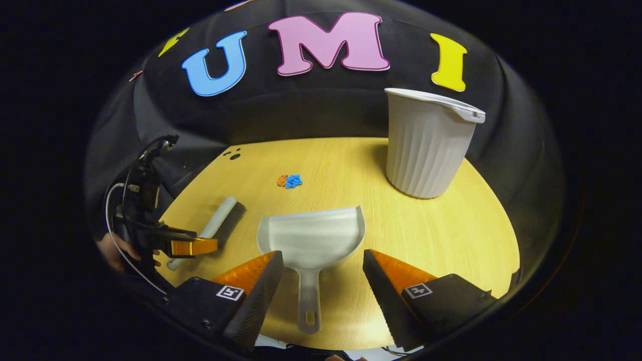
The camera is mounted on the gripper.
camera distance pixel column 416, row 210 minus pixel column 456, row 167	6.0 centimetres
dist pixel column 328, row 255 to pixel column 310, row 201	15.4 centimetres
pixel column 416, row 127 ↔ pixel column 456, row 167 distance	13.7 centimetres
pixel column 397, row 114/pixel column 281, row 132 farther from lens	pixel column 281, row 132
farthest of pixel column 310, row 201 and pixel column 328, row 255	pixel column 310, row 201
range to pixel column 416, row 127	22.9 centimetres
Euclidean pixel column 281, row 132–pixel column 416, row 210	58.0 centimetres
